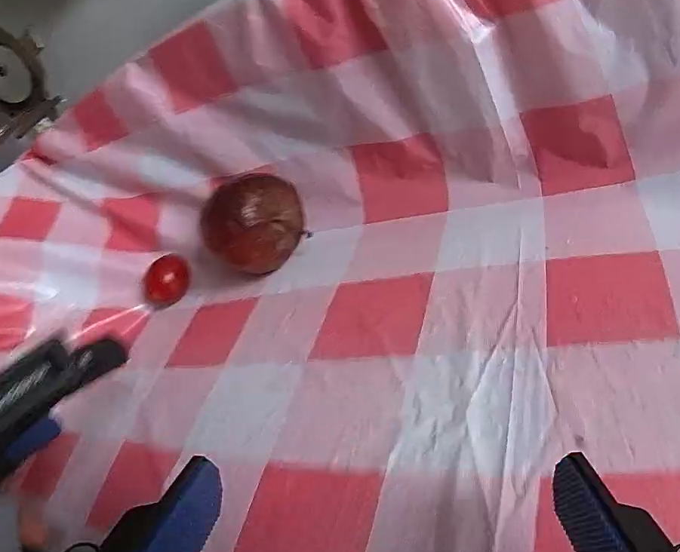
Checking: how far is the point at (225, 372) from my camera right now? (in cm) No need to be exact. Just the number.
25
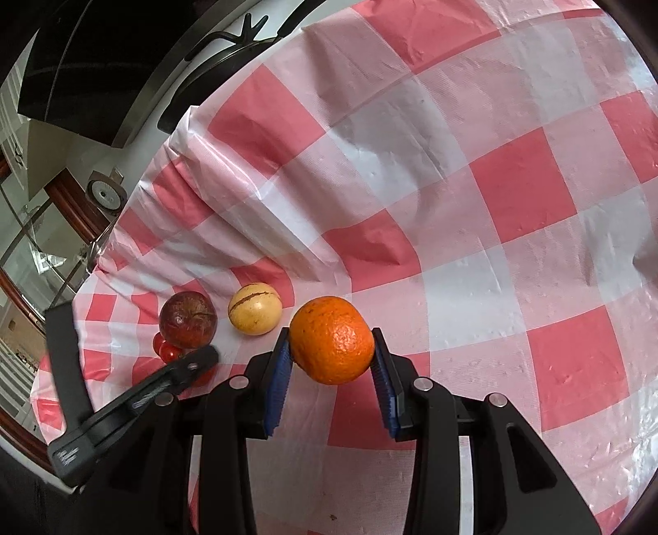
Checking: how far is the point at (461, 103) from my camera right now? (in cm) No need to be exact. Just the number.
9
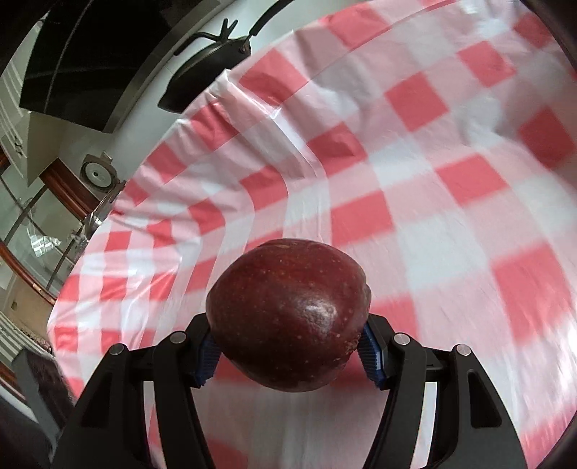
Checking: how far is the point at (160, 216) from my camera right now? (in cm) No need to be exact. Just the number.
36
